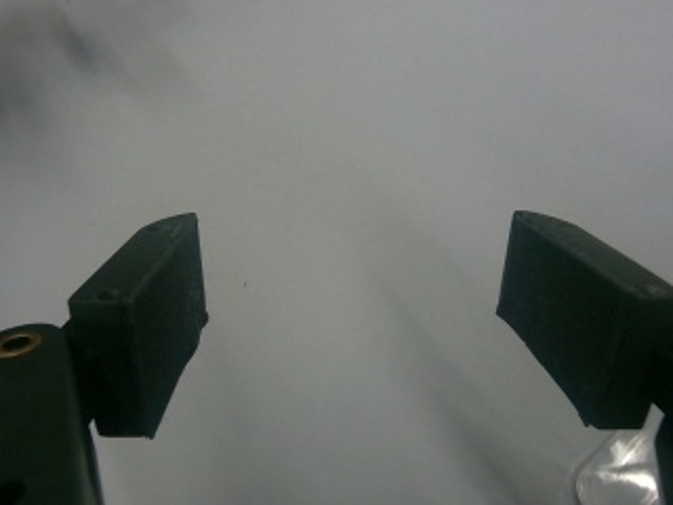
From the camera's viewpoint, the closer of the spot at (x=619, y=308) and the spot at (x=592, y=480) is the spot at (x=619, y=308).
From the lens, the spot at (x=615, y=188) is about 7 in away.
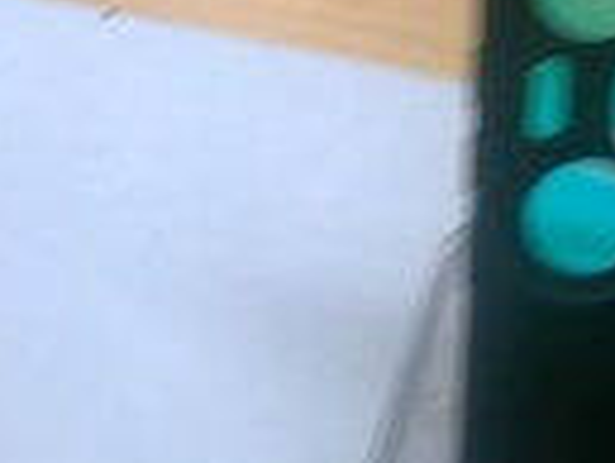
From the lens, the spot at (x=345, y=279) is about 11 in away.
